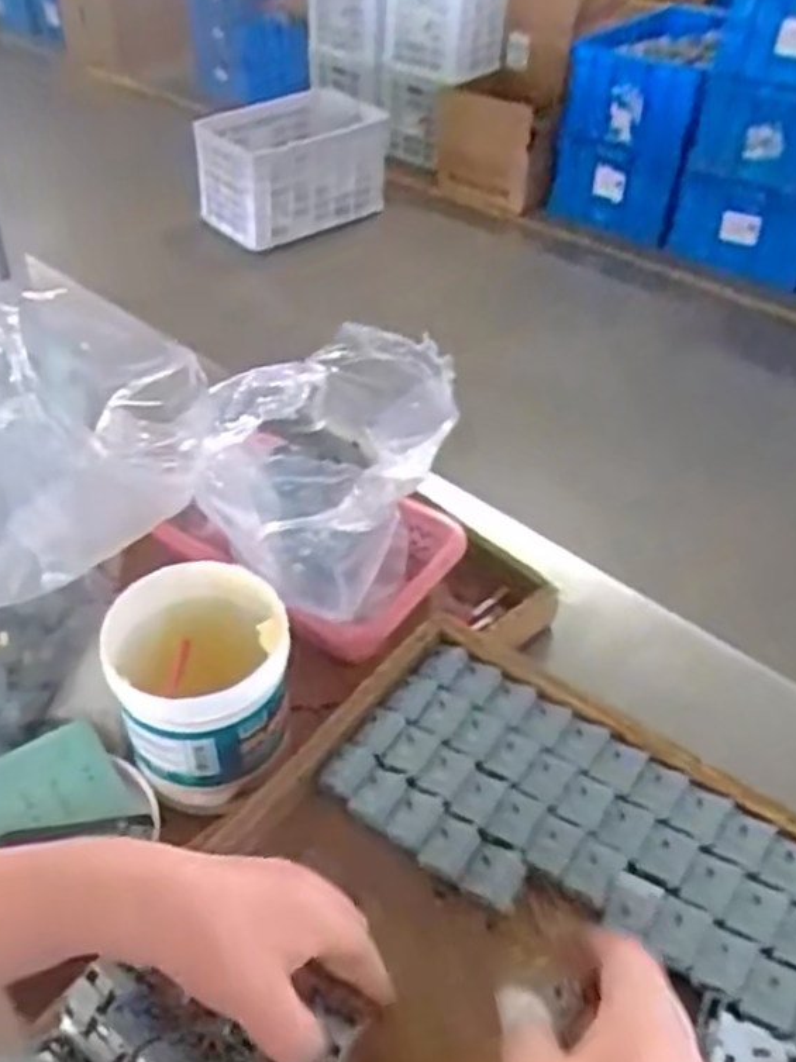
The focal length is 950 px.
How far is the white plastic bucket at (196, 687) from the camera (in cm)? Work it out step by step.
Edges: (197, 560), (197, 813)
True size ≈ 17.3 cm
Apparent size = 813 − 560 = 253 px
Distance from the camera = focal length × true size / apparent size = 950 × 17.3 / 253 = 65.0 cm
